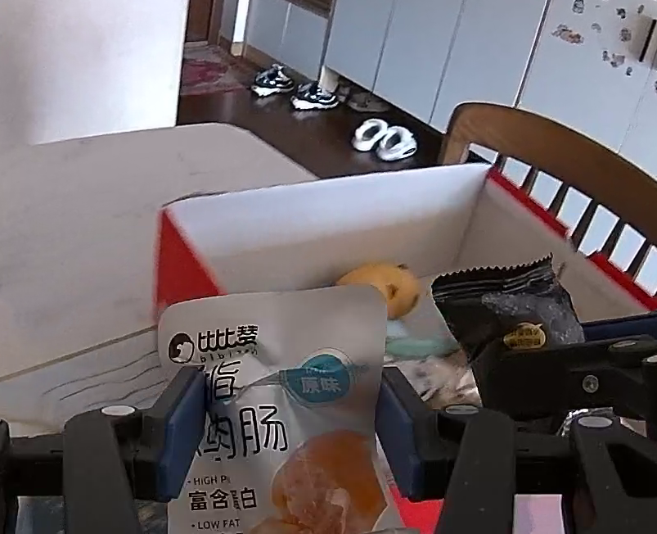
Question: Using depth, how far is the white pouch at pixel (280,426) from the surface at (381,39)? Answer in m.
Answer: I'd say 2.54 m.

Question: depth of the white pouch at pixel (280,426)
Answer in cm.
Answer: Depth: 15 cm.

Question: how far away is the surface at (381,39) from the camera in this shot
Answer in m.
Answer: Roughly 2.47 m.

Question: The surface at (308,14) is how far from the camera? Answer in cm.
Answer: The depth is 277 cm.

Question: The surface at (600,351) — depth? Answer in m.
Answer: Its depth is about 0.15 m.

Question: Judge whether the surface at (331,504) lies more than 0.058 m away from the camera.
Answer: Yes

